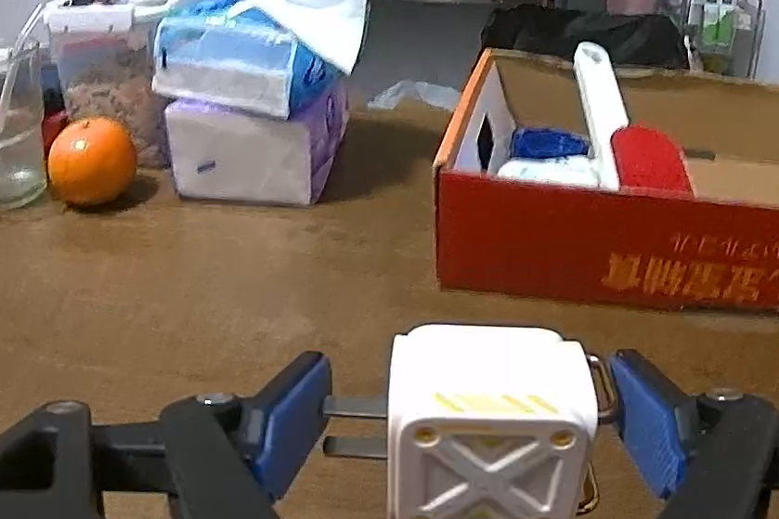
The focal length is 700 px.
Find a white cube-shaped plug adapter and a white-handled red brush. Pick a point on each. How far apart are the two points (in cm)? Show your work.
White cube-shaped plug adapter: at (486, 425), depth: about 12.2 cm
White-handled red brush: at (629, 133), depth: about 43.2 cm
Offset across the image: about 12.6 cm
Depth offset = 43.2 - 12.2 = 31.0 cm
Straight-line distance = sqrt(offset across the image^2 + depth offset^2) = sqrt(12.6^2 + 31.0^2) = 33.5 cm
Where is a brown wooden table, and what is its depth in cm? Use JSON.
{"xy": [105, 318], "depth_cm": 32.2}
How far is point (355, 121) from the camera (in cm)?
58.1
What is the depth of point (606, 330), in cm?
33.9
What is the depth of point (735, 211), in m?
0.32
